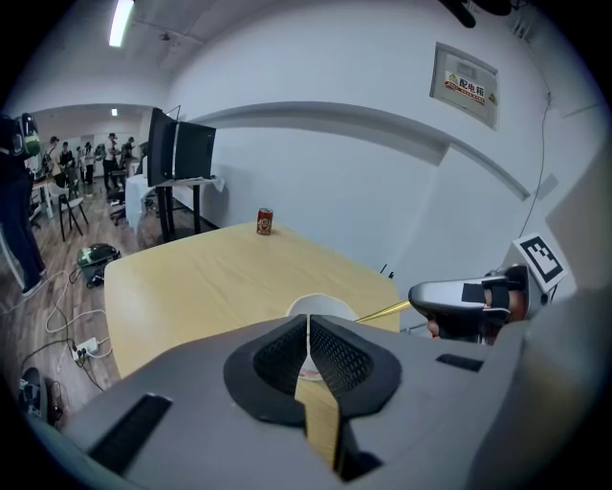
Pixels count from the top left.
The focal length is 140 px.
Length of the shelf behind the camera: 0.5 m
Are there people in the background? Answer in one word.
Yes
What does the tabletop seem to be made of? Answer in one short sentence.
The tabletop seems to be made of light-coloured wood.
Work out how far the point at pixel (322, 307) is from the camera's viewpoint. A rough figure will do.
Depth: 20 centimetres.
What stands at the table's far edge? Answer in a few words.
A red drink can
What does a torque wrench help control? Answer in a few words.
How tightly a bolt is turned
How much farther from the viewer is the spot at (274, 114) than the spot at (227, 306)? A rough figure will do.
By about 77 centimetres.
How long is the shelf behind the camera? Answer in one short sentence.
The shelf behind the camera is 0.5 m long.
